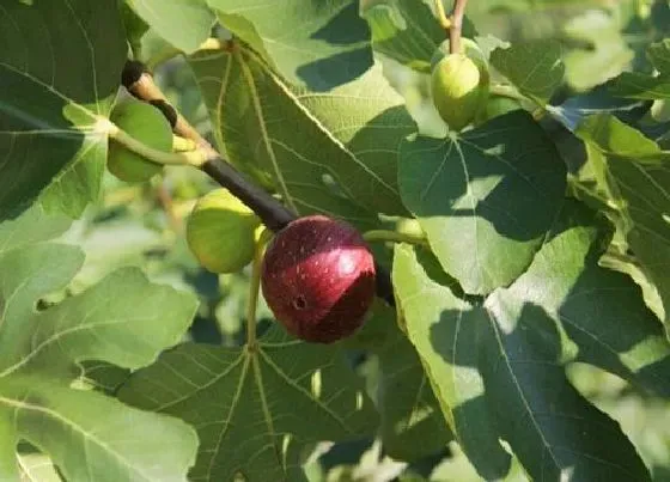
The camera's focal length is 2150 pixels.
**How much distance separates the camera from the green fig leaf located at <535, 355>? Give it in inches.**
32.6

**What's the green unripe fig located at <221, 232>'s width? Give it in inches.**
1.2

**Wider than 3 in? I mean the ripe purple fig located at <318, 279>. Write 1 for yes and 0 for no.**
0

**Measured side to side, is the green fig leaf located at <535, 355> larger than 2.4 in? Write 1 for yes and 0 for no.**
1

